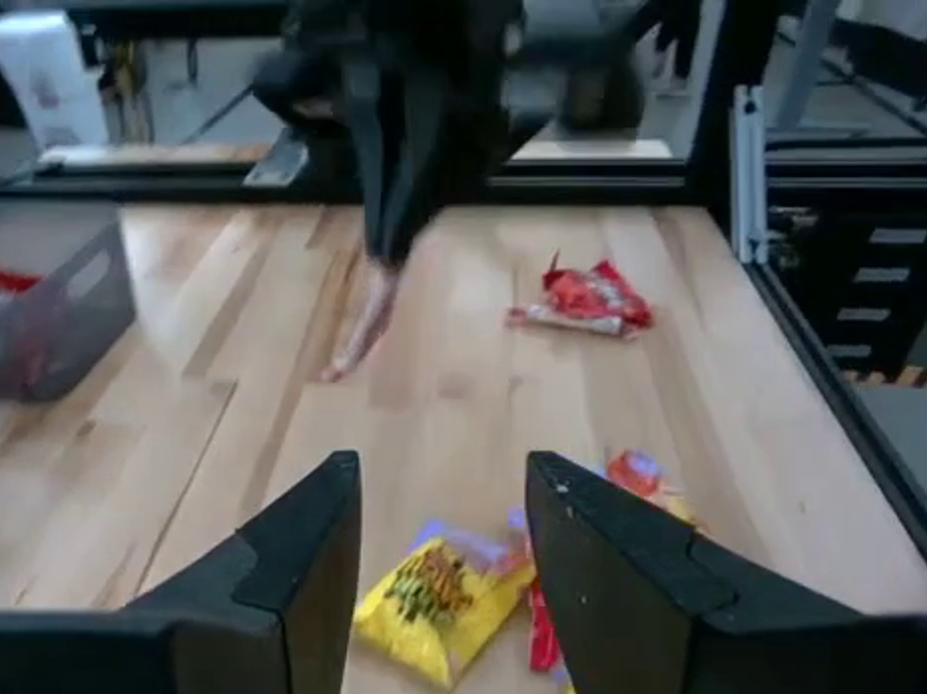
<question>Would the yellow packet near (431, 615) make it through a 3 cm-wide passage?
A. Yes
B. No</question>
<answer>B. No</answer>
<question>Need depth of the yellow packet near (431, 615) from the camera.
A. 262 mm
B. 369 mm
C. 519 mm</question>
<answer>A. 262 mm</answer>
